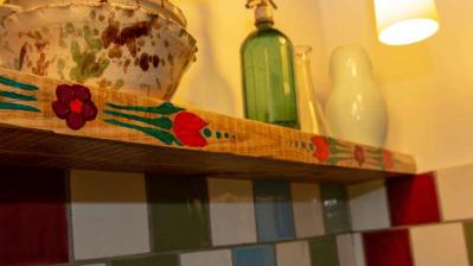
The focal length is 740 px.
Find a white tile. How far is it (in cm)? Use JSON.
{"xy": [108, 214], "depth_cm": 117.5}
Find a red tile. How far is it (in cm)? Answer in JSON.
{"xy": [413, 200], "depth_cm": 172.3}
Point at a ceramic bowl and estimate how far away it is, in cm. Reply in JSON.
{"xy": [97, 45], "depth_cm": 97.5}
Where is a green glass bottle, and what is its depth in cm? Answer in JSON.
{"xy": [268, 67], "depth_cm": 134.9}
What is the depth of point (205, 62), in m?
1.449
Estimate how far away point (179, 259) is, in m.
1.274
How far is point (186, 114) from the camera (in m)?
1.001
